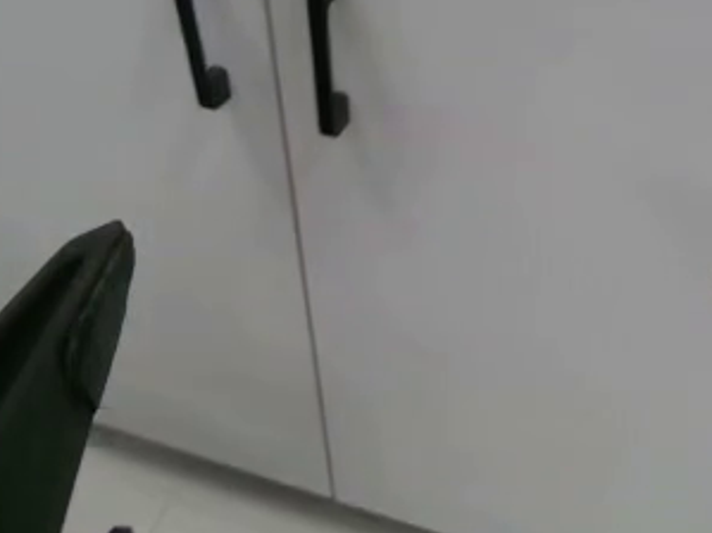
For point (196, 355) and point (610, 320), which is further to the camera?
point (196, 355)

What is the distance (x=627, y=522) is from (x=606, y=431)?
0.393ft

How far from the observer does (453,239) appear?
0.488m

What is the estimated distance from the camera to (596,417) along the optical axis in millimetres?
553

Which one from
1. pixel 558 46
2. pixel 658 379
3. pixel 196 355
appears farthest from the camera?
pixel 196 355

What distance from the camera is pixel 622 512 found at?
62.0cm

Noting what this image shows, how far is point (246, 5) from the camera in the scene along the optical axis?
0.429 metres

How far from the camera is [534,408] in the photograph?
1.875 ft

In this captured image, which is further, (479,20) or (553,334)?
(553,334)

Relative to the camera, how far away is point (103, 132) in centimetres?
54.7

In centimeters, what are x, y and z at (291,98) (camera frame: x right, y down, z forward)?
(-3.8, -9.9, 46.2)

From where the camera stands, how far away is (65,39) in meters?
0.497

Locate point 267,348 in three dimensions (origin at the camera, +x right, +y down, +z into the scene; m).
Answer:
(-0.074, 0.069, 0.658)

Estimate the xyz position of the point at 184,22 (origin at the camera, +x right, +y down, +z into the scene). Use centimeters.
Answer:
(-9.4, -13.4, 43.1)

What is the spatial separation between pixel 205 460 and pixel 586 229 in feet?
2.141

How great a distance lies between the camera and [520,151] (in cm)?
42.2

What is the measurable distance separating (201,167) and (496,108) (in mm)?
218

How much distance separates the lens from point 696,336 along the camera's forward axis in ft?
1.518

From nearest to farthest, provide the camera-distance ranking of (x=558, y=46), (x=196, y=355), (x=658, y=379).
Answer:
(x=558, y=46)
(x=658, y=379)
(x=196, y=355)

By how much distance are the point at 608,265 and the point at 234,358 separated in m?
0.357

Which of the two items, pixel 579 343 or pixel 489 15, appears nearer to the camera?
pixel 489 15

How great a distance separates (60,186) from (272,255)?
18.4cm

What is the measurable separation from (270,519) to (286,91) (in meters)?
0.587
